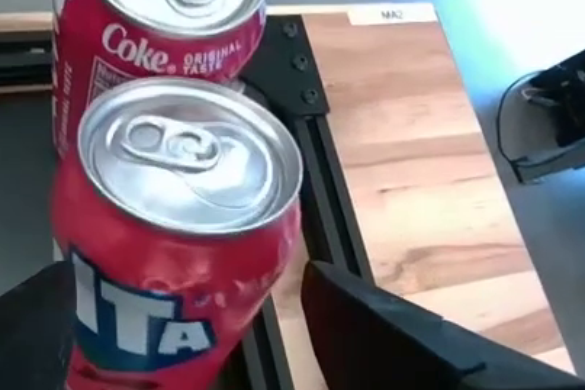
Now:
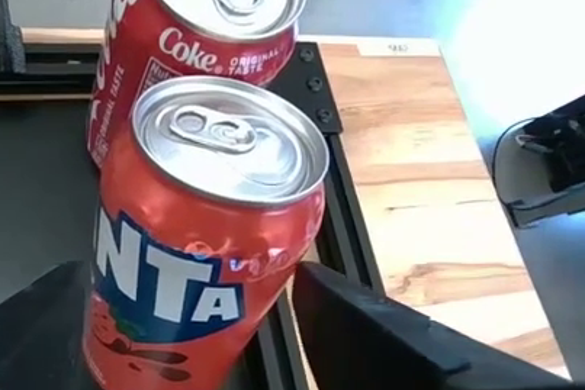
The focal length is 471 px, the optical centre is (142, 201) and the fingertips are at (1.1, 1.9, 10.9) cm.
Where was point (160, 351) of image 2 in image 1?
[130, 379]
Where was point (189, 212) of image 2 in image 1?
[144, 248]
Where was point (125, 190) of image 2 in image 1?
[74, 224]
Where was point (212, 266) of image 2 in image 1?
[174, 302]
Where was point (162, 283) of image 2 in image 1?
[122, 318]
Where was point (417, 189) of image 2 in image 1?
[411, 168]
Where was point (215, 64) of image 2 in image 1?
[167, 64]
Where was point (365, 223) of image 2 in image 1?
[353, 209]
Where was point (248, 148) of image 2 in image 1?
[212, 164]
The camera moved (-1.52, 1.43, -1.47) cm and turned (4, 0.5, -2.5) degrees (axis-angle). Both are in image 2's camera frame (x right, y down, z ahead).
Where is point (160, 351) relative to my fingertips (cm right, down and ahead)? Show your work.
Same point in image 1: (130, 379)
Lens distortion: small
Without the rotation = (130, 379) rotated by (-4, -0.5, 2.5) degrees = (117, 417)
Parallax in y = 417 − 351 = 66 px
Pixels from centre = 417 − 201 = 216 px
Depth = (focal length × move down − pixels from centre × move ahead) / parallax = (471 × 1.43 − 216 × (-1.47)) / 66 = (673.53 − (-317.52)) / 66 = 991.05 / 66 = 15.0 cm
Right of the camera = (x − centre x) × depth / focal length = (160 − 142) × 15.0 / 471 = 0.6 cm
Down from the camera = (y − centre y) × depth / focal length = (351 − 201) × 15.0 / 471 = 4.8 cm
From the fingertips = (right, down, depth) − fingertips = (0.6, 4.8, 15.0) − (1.1, 1.9, 10.9) = (-0.5, 2.9, 4.1) cm
Would the fingertips close on that exact spot? no
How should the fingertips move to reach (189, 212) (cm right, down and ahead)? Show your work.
Same point in image 1: (144, 248)
Lens distortion: small
Without the rotation = (144, 248) rotated by (-4, -0.5, 2.5) degrees = (137, 281)
Parallax in y = 281 − 212 = 69 px
Pixels from centre = 281 − 201 = 80 px
Depth = (focal length × move down − pixels from centre × move ahead) / parallax = (471 × 1.43 − 80 × (-1.47)) / 69 = (673.53 − (-117.6)) / 69 = 791.13 / 69 = 11.5 cm
Right of the camera = (x − centre x) × depth / focal length = (189 − 142) × 11.5 / 471 = 1.1 cm
Down from the camera = (y − centre y) × depth / focal length = (212 − 201) × 11.5 / 471 = 0.3 cm
From the fingertips = (right, down, depth) − fingertips = (1.1, 0.3, 11.5) − (1.1, 1.9, 10.9) = (0.0, -1.6, 0.6) cm
Would the fingertips close on that exact spot? maybe
